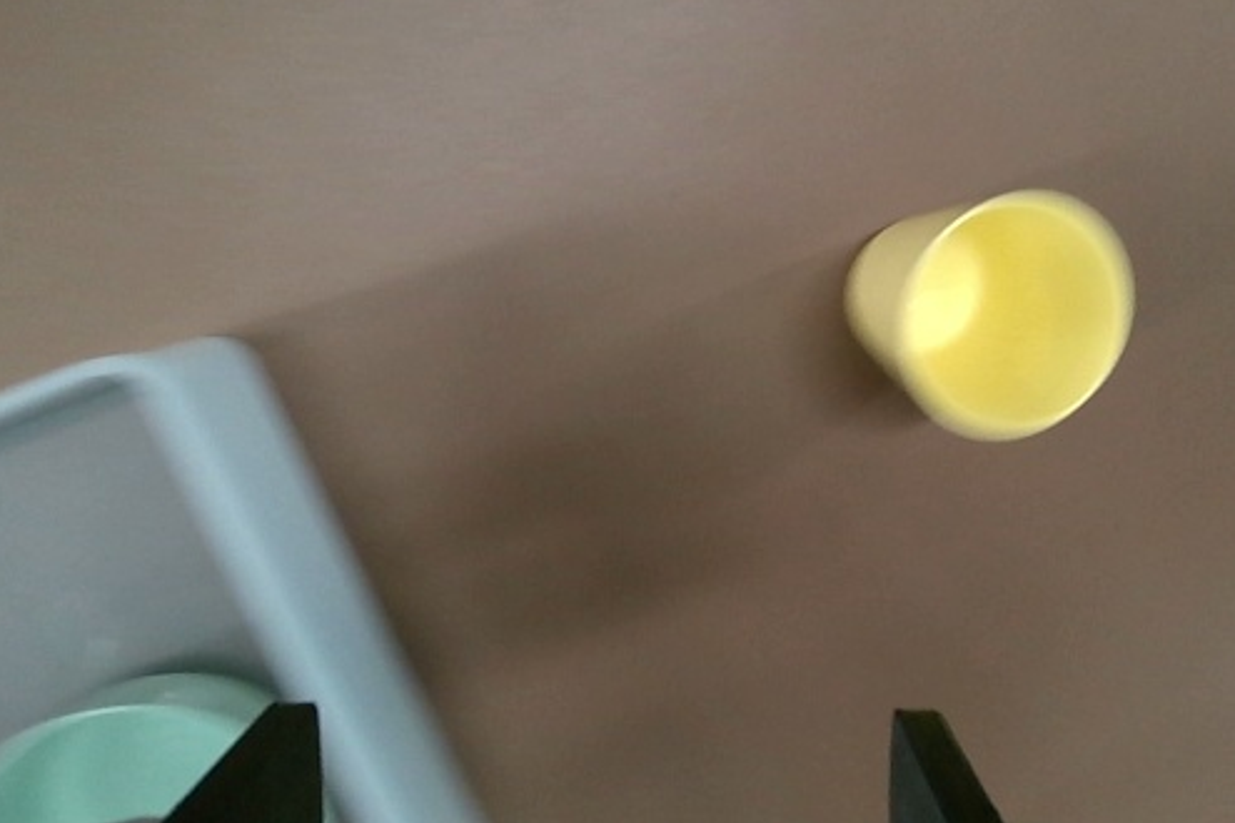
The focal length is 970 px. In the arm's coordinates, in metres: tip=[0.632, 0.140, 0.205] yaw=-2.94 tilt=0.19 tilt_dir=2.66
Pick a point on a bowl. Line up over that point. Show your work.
Bowl: at (91, 809)
Going straight down, the gripper lands at: (563, 408)
Gap right in the image ≈ -0.183 m
Gap up in the image ≈ -0.143 m
Image right, in the arm's axes = (cos(yaw), sin(yaw)) = (cos(-2.94), sin(-2.94)) = (-0.980, -0.200)
Image up, in the arm's axes = (-sin(yaw), cos(yaw)) = (0.200, -0.980)
Move = gap right × image right + gap up × image up = -0.183 × (-0.980, -0.200) + (-0.143) × (0.200, -0.980) = (0.151, 0.177) m
New position = tip + move = (0.632, 0.140) + (0.151, 0.177) = (0.783, 0.317) m
Distance to move = √(0.151² + 0.177²) = 0.233 m
Lined up to begin with (within 0.02 m)? 0.233 ≥ 0.02, so no
